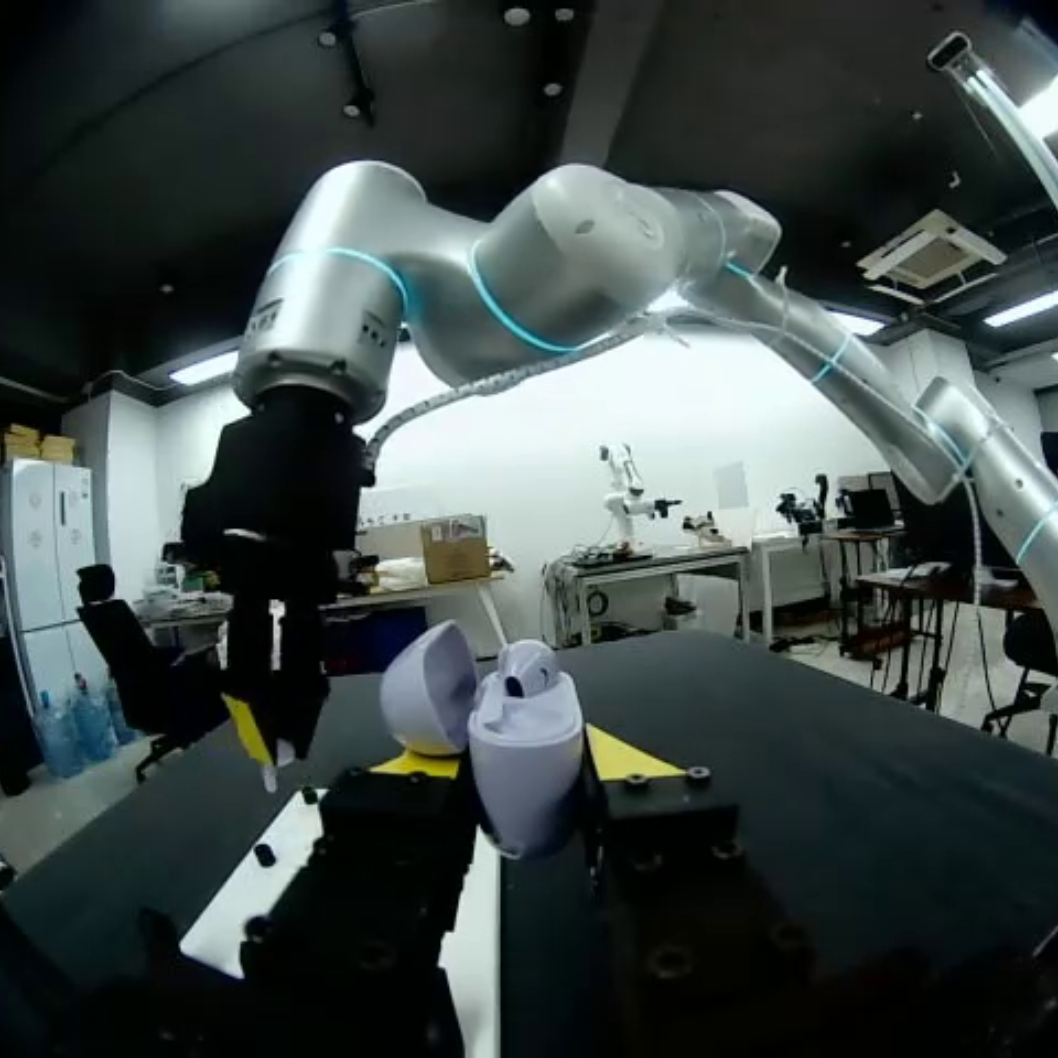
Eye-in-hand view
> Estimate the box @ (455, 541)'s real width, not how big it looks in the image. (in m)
0.331
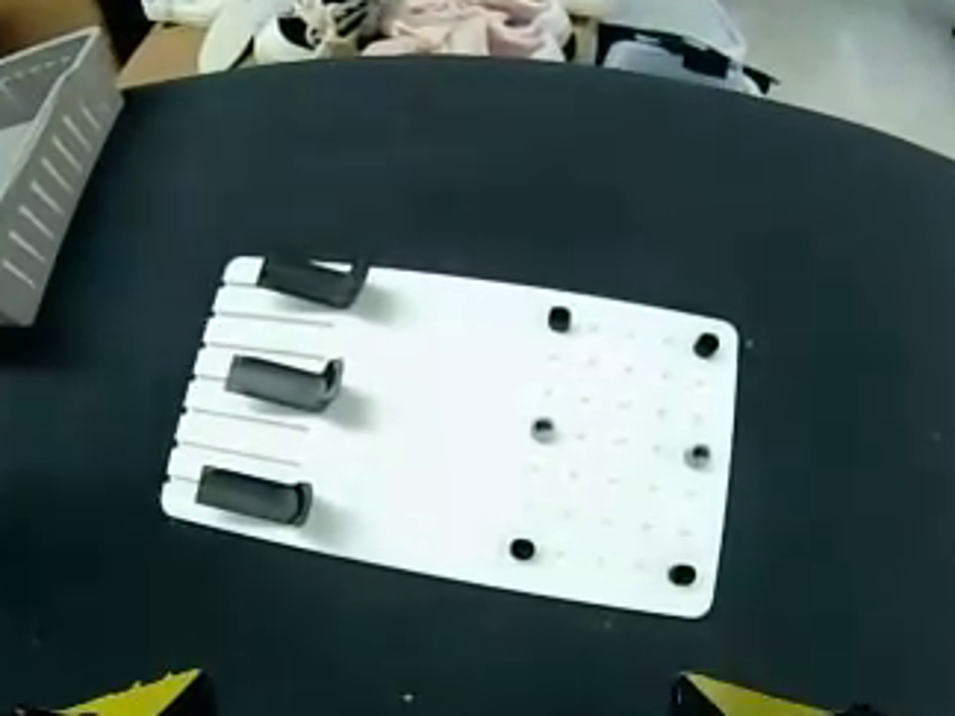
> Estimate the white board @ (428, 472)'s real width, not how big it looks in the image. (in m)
0.159
